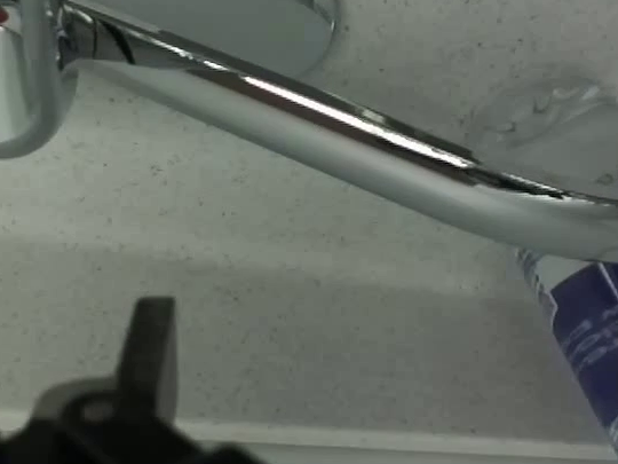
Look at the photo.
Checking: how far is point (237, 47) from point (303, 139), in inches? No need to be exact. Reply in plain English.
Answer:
Just about 4 inches.
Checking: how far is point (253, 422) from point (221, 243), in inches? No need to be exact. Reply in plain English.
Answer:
Just about 4 inches.
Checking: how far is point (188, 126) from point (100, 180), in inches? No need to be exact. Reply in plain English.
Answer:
Just about 2 inches.
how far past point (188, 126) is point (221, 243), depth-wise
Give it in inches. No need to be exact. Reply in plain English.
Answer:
About 2 inches.
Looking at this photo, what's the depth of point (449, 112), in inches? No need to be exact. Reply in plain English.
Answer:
That's 16 inches.
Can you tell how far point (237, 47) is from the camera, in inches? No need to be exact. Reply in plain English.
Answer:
13 inches.
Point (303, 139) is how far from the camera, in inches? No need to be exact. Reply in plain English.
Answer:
It's roughly 10 inches from the lens.
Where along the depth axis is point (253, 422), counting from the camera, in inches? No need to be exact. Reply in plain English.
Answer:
Roughly 15 inches.
